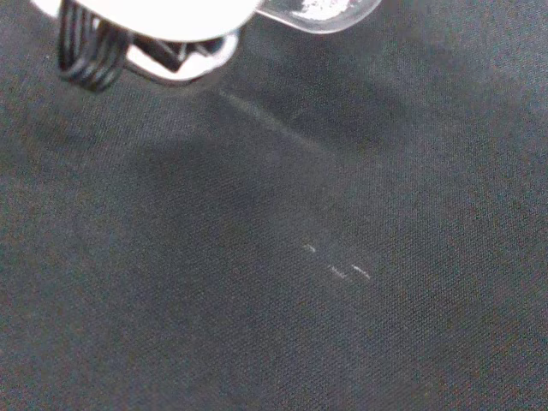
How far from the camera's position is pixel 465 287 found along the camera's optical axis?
0.469ft

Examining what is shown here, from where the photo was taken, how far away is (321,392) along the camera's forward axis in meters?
0.125

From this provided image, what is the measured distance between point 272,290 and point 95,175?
54mm

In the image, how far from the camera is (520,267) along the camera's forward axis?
0.488 feet

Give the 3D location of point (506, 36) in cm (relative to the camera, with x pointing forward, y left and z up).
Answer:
(18.2, -7.9, 5.9)

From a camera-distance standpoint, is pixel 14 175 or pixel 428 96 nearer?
pixel 14 175

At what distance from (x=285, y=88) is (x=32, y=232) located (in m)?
0.080

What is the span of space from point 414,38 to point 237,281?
4.01 inches

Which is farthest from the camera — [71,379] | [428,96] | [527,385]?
[428,96]

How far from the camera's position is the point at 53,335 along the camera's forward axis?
0.387ft

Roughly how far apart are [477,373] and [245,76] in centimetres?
10.3

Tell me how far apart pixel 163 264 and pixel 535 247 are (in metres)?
0.105

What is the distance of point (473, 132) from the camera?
16.4 centimetres

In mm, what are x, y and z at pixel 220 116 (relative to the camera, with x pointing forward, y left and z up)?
(148, 16, 25)

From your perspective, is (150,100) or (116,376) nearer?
(116,376)

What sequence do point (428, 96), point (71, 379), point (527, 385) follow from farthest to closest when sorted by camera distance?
point (428, 96), point (527, 385), point (71, 379)

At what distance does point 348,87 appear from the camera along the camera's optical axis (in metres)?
0.161

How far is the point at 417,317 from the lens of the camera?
0.137 m

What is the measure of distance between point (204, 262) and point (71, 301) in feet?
0.104

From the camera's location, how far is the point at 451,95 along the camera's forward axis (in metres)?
0.168

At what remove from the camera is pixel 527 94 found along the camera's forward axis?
17.4 centimetres

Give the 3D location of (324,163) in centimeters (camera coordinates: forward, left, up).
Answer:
(14.9, -1.4, 1.2)
